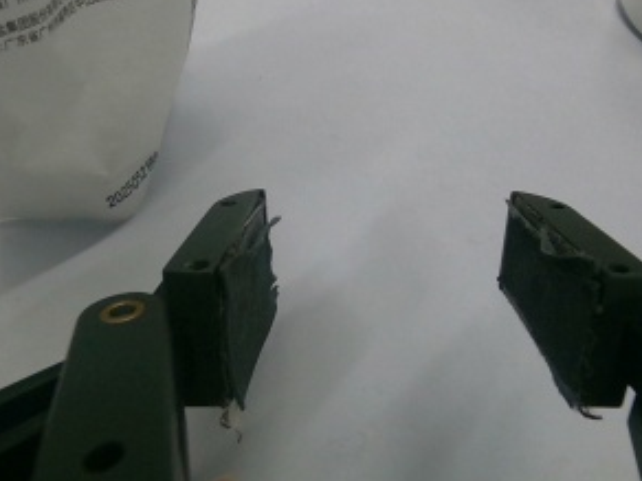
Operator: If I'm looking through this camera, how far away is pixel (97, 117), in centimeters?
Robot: 11.4 centimeters
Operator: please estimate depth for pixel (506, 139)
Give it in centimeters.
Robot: 17.9 centimeters
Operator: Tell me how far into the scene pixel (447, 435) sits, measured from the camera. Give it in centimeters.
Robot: 11.7 centimeters
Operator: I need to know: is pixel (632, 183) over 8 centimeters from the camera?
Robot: yep
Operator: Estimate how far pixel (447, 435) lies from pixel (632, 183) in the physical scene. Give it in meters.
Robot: 0.130 meters
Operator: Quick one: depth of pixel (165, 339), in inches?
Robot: 2.7 inches
